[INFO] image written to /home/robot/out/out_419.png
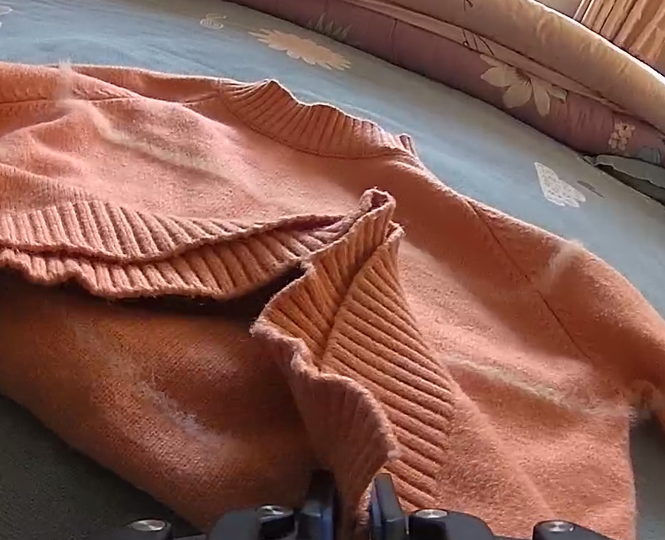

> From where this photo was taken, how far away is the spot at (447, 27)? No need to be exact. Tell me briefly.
Roughly 900 mm from the viewpoint.
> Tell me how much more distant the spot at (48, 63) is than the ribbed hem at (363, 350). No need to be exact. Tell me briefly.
270 mm behind.
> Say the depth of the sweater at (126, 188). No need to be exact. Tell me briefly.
The camera is 317 mm from the sweater at (126, 188).
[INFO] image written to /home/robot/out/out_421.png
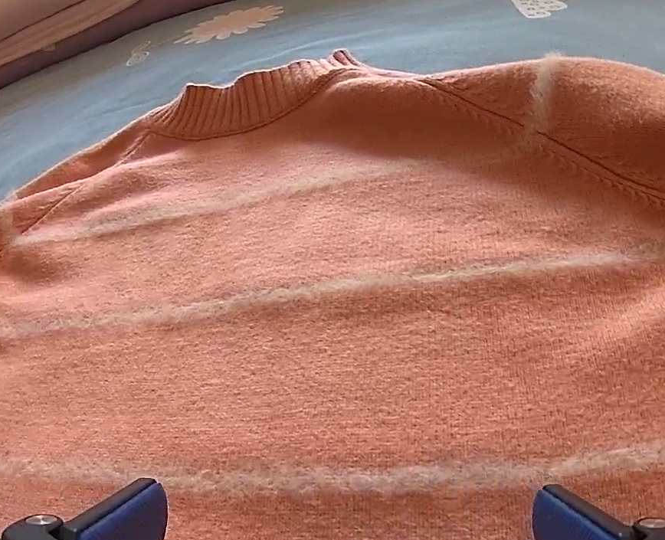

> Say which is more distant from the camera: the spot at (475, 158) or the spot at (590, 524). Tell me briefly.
The more distant is the spot at (475, 158).
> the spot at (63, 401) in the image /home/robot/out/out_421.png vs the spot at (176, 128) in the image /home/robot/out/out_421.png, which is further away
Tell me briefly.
It would be the spot at (176, 128) in the image /home/robot/out/out_421.png.
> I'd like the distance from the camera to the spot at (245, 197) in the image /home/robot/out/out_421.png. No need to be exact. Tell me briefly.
Looks like 326 mm.
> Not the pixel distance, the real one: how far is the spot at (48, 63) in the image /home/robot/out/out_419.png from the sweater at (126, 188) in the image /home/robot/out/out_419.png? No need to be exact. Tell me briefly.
I'd say 246 mm.
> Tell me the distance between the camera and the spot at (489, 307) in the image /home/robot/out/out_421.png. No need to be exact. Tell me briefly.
Estimated at 210 mm.
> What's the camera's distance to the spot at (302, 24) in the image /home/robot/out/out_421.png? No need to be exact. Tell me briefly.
Its depth is about 622 mm.
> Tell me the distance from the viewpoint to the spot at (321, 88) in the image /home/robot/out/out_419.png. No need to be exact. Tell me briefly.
Somewhere near 625 mm.
